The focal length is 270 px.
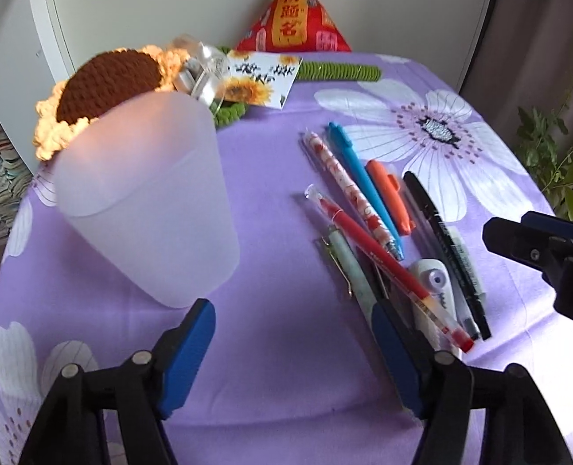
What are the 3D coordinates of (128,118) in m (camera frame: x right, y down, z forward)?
(-0.074, -0.053, 0.103)

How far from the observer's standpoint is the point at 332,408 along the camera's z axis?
118 millimetres

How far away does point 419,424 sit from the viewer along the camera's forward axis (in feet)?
0.357

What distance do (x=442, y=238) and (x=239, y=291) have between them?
0.135m

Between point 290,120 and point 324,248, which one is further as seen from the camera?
point 290,120

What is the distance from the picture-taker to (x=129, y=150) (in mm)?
107

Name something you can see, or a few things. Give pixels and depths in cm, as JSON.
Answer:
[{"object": "correction tape", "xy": [432, 281], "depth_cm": 13.7}, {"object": "frosted plastic cup", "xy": [146, 206], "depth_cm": 8.1}, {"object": "red pen", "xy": [390, 268], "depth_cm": 14.3}]

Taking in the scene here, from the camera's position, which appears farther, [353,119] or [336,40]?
[336,40]

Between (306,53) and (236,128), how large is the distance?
214 mm

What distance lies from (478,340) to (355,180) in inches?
5.77

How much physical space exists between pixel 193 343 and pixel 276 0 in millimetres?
534

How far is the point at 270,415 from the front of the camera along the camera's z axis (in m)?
0.117

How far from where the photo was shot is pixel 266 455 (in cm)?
10.4

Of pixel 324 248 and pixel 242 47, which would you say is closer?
pixel 324 248

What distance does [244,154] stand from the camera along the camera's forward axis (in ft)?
0.718

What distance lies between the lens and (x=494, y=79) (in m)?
0.535

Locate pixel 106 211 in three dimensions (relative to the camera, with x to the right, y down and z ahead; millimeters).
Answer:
(-56, -7, 71)

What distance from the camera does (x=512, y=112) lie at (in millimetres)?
520
